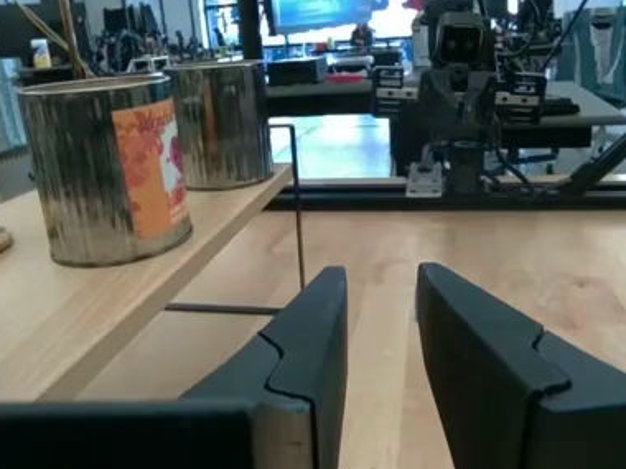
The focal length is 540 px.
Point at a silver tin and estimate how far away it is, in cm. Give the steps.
Position in the image: (101, 120)
Edges: (36, 182), (180, 158)
Apparent size = √((180 - 36)² + (182 - 158)²) = 146 px
Physical size ≈ 7.1 cm
Distance from the camera = focal length × physical size / apparent size = 540 × 7.1 / 146 = 26.3 cm
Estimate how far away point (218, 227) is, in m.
0.317
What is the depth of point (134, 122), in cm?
25.8
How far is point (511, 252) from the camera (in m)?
0.610
